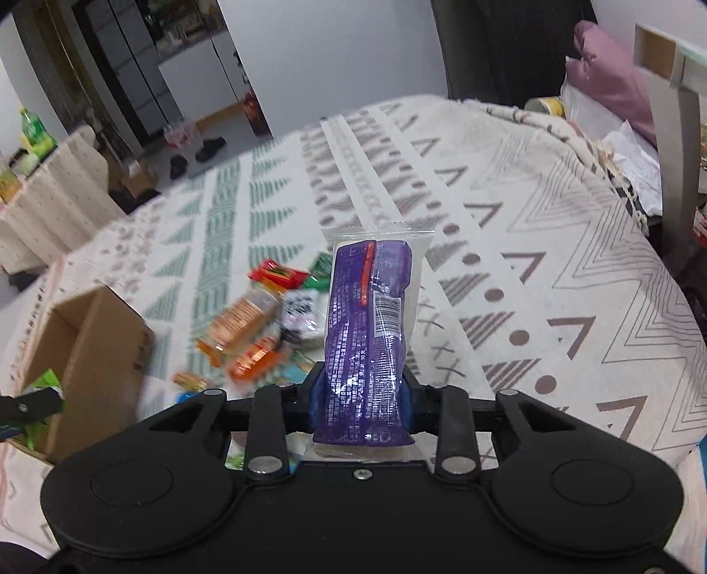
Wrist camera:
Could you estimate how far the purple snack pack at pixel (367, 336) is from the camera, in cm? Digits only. 13.2
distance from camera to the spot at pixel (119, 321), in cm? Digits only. 28.8
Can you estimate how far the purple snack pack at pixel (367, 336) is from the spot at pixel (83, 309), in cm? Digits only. 39.2
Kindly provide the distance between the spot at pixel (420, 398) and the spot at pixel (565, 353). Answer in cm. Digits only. 18.4
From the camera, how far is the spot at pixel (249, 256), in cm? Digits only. 39.8
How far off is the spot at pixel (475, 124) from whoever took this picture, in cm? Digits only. 41.6
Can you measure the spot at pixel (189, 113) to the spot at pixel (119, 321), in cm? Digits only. 268.8
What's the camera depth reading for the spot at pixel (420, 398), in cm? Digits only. 10.0
